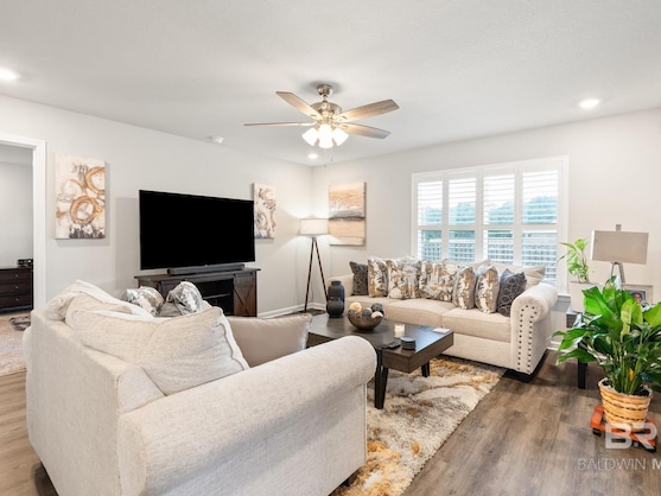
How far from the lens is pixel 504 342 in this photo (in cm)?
323

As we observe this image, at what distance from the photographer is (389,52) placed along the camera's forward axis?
2494 mm

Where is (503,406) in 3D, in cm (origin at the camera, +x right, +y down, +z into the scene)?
(126, 115, 266)

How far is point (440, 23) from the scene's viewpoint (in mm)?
2147

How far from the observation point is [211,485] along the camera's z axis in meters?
1.21

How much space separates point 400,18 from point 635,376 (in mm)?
2469

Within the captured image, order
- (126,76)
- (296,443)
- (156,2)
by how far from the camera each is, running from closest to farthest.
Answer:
1. (296,443)
2. (156,2)
3. (126,76)

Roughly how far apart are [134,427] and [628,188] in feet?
14.7

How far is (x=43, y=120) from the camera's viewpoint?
11.9 ft

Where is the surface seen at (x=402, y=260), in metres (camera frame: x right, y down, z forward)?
(0.90, 0.16, 4.61)

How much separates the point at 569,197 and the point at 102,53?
14.4 ft

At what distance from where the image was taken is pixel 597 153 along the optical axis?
3.76 m

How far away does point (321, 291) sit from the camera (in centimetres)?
637

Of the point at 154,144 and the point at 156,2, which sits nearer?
the point at 156,2

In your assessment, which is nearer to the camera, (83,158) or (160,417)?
(160,417)

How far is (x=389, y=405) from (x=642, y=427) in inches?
59.2

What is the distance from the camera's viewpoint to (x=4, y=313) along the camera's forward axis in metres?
6.05

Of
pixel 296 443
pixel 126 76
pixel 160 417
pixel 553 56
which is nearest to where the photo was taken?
pixel 160 417

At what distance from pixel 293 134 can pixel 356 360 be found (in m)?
3.44

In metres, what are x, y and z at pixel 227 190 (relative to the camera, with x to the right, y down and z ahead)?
(-1.41, -0.79, 5.20)

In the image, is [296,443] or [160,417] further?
[296,443]

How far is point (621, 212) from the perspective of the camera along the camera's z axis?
3649 millimetres

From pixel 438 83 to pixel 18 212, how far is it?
735cm
